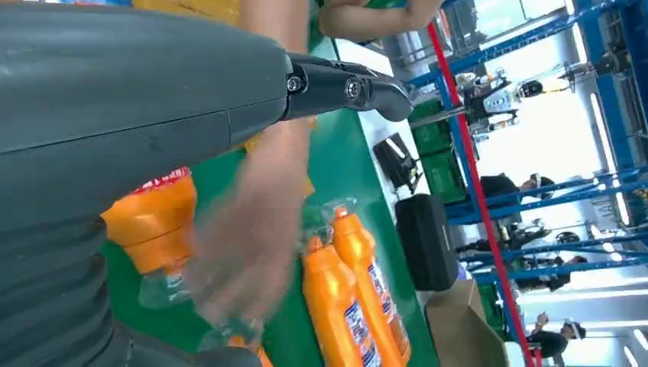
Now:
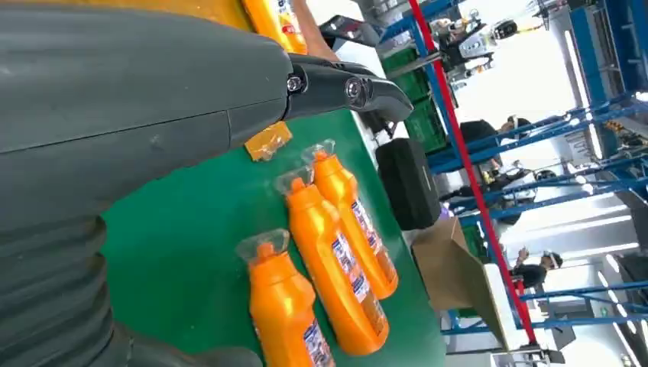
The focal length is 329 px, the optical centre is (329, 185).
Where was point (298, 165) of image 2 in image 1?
[317, 221]
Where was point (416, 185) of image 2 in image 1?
[435, 245]
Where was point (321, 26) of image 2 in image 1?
hidden
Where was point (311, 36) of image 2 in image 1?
hidden
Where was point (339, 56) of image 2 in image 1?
hidden
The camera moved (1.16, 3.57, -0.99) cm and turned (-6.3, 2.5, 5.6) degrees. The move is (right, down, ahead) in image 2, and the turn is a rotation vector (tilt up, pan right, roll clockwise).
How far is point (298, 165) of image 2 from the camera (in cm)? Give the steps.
In image 1: (317, 221)
Lens distortion: small
With the camera's turn undone = (317, 221) rotated by (6.3, -2.5, -5.6) degrees = (305, 186)
Parallax in y = 186 - 165 = 21 px
Pixels from centre = 186 - 185 = 1 px
Depth = (focal length · move down - pixels from centre · move ahead) / parallax = (329 · 3.57 - 1 · (-0.99)) / 21 = (1174.53 - (-0.99)) / 21 = 1175.52 / 21 = 56.0 cm
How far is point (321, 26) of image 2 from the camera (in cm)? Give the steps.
In image 1: hidden, so can't triangulate
Estimated depth ≈ 81.9 cm
